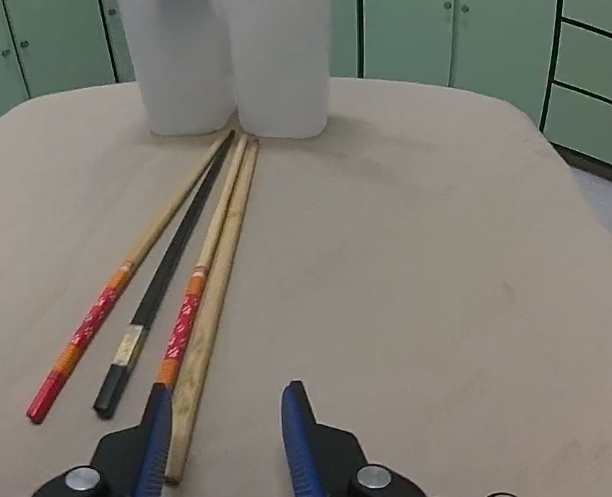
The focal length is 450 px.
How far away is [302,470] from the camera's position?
0.267ft

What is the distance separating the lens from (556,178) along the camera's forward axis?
279 mm

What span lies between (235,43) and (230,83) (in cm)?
3.6

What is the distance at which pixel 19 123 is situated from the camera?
393 mm

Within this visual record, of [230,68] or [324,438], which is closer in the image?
[324,438]

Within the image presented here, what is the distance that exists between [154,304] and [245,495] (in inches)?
3.62

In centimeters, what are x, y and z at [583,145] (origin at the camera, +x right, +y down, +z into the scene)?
(103.7, -38.7, 137.5)

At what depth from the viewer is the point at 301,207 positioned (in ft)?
0.791

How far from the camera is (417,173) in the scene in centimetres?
27.5

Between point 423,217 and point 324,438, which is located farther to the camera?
point 423,217

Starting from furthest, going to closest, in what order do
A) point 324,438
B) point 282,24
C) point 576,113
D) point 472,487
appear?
point 576,113 → point 282,24 → point 472,487 → point 324,438

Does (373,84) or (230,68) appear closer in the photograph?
(230,68)

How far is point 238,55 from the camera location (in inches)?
11.13

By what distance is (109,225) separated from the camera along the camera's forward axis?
0.230m

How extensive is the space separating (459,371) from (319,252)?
87mm

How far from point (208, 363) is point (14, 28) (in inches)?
63.45

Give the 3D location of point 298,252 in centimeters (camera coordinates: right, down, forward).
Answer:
(-0.3, 0.2, 21.1)

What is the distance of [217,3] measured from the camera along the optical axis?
0.256m

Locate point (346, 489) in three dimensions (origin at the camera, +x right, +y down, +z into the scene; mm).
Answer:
(9, 44, 74)

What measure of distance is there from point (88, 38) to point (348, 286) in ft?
5.876

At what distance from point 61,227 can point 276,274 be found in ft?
0.442

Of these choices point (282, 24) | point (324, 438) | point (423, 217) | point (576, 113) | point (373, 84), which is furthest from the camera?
point (576, 113)

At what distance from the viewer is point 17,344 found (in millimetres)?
159
